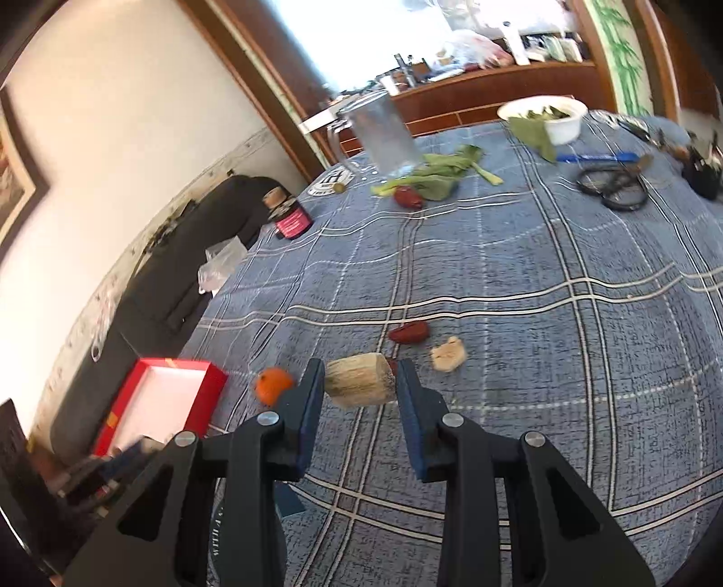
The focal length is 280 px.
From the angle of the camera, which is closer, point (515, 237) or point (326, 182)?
point (515, 237)

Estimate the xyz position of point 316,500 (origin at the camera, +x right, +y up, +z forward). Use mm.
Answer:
(-29, -141, 155)

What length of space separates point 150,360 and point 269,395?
328mm

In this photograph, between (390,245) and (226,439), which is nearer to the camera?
(226,439)

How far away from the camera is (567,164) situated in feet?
0.824

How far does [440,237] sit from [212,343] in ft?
1.114

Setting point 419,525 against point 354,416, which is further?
point 354,416

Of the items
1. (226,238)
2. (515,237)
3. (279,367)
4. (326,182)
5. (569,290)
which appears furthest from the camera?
(226,238)

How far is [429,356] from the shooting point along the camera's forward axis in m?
0.196

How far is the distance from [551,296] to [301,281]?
0.930 ft

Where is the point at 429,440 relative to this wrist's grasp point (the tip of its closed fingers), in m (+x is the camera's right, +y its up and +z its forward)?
(0.020, -0.005, -0.056)

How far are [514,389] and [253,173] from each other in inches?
66.47

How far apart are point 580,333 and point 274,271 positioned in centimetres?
40.1

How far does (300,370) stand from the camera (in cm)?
25.1

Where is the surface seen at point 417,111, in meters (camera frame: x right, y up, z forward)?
(0.203, 0.640, 0.784)

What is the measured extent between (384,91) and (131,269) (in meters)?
1.362

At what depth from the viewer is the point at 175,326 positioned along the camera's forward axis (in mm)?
977

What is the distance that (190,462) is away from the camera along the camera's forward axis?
5.6 cm

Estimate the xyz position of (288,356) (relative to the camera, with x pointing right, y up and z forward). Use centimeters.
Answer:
(-6.8, -5.8, 26.4)

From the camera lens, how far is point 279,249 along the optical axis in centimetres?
47.0

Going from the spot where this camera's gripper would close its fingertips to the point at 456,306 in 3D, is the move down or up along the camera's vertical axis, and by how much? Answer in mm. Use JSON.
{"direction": "up", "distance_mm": 30}

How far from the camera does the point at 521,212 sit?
24.1cm

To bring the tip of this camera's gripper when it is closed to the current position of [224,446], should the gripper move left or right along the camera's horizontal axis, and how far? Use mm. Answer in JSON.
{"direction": "left", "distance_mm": 42}

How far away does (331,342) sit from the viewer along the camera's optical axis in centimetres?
25.7

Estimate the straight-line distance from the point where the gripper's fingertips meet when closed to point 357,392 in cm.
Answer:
1.3

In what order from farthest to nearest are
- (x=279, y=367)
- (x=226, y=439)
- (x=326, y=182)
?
(x=326, y=182)
(x=279, y=367)
(x=226, y=439)

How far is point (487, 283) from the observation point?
0.693ft
